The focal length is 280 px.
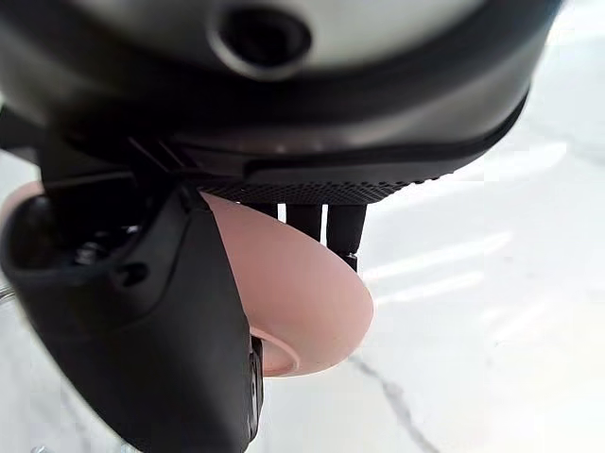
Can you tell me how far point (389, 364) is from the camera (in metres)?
0.352

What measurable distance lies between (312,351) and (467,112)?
0.084m

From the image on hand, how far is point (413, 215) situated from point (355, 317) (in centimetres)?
34.5

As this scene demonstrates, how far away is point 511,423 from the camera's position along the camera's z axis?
29.7cm

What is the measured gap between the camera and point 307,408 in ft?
1.175

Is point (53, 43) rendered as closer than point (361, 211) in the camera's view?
Yes

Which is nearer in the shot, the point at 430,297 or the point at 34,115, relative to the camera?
the point at 34,115

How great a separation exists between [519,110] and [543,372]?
0.350 metres

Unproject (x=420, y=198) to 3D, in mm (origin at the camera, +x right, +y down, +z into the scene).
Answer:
(176, -57, 424)

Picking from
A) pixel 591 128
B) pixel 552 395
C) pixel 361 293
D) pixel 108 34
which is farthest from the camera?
pixel 591 128

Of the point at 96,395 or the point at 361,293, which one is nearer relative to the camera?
the point at 96,395

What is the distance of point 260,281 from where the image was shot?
0.075 m

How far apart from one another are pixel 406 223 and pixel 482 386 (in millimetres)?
216

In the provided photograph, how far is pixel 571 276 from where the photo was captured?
0.334 metres

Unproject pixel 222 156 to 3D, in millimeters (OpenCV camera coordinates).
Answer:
(-14, -14, 49)

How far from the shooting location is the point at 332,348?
109mm

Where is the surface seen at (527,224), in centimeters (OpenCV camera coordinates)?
(29.2, -1.6, 36.9)

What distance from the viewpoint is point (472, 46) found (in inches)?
1.54

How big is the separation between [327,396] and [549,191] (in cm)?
39.4

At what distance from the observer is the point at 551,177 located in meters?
0.382

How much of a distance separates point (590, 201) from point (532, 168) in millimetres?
77

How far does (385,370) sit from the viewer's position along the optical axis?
35.1 centimetres

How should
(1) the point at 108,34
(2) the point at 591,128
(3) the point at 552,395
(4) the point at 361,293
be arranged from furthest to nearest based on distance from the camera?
1. (2) the point at 591,128
2. (3) the point at 552,395
3. (4) the point at 361,293
4. (1) the point at 108,34
